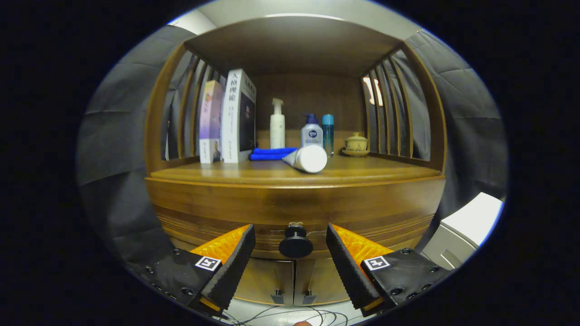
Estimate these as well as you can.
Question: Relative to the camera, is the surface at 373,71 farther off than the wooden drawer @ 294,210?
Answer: yes

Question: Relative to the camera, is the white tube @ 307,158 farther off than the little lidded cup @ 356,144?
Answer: no

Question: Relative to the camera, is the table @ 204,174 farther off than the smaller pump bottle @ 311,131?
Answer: no

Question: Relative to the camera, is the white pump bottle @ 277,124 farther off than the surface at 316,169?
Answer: yes

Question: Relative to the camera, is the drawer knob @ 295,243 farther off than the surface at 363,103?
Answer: no

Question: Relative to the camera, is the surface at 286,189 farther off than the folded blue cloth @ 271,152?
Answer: no

